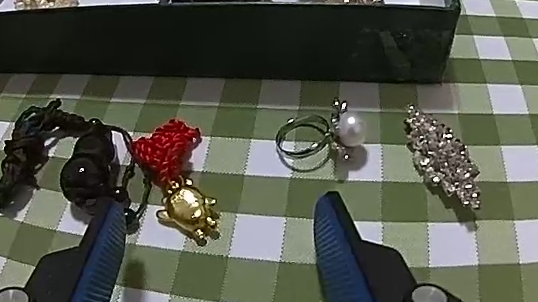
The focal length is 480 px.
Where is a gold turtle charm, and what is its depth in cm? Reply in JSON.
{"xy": [186, 209], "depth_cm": 14.0}
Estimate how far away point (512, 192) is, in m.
0.127
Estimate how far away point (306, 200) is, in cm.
14.1
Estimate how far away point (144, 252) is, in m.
0.137
